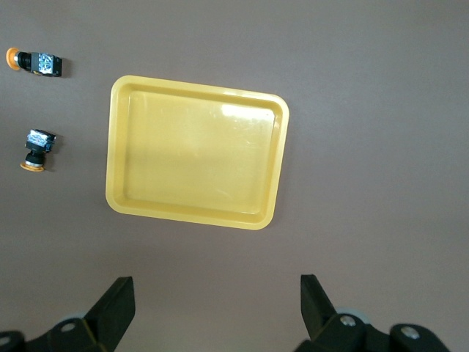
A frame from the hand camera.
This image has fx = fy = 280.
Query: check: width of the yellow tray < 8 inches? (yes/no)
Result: No
